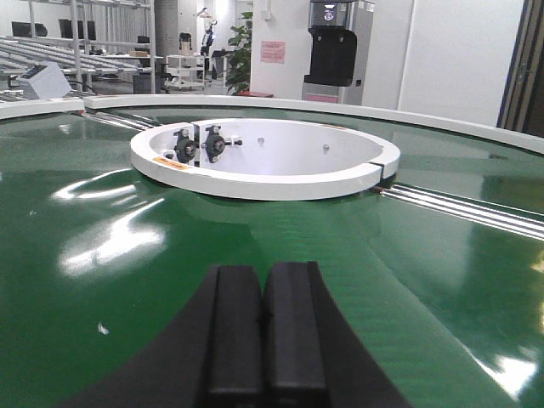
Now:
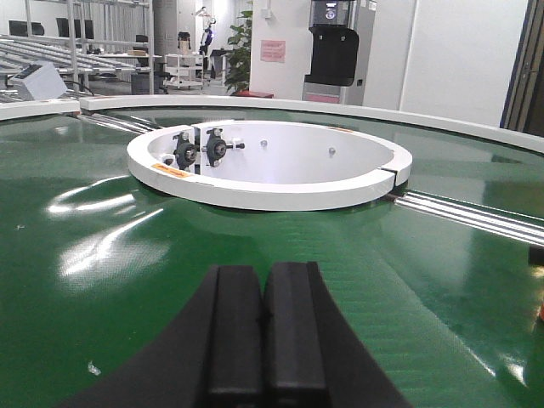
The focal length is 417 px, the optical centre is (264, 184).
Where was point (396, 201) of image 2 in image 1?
[383, 192]
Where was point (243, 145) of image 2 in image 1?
[241, 142]
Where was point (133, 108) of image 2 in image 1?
[135, 107]
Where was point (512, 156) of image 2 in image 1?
[500, 153]
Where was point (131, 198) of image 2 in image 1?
[133, 188]
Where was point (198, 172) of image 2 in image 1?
[197, 165]
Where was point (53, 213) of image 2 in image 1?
[60, 202]
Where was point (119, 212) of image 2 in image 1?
[123, 201]
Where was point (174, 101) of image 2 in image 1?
[175, 100]
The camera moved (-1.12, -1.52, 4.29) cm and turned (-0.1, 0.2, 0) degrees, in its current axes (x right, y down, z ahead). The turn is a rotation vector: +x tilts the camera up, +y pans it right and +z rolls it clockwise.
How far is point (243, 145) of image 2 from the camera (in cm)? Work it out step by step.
Match in image 1: (241, 142)
Lens distortion: small
Corrected for the turn = (241, 142) rotated by (0.1, -0.2, 0) degrees = (240, 141)
Parallax in y = 141 - 145 = -4 px, too small to triangulate
Depth by eye ~ 115.0 cm
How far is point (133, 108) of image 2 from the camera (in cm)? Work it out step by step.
Match in image 1: (135, 107)
Lens distortion: small
Corrected for the turn = (135, 107) rotated by (0.1, -0.2, 0) degrees = (133, 106)
Parallax in y = 106 - 108 = -2 px, too small to triangulate
Depth by eye ~ 146.8 cm
